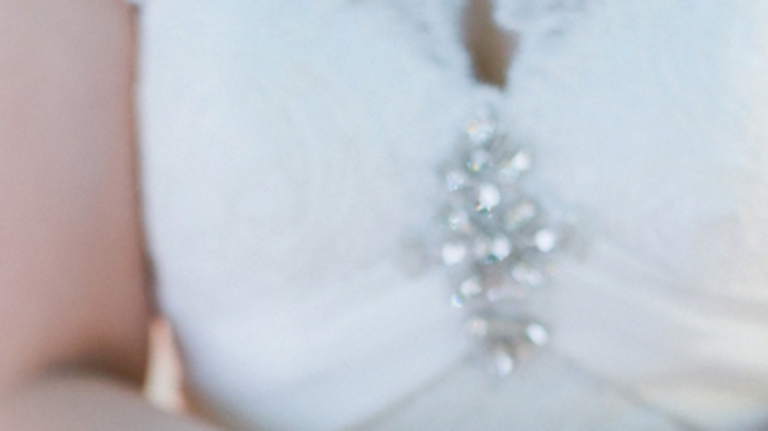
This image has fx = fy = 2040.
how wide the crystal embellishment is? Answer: 56 millimetres wide.
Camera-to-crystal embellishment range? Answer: I'd estimate 759 millimetres.
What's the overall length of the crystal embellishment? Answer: I make the crystal embellishment about 97 millimetres.
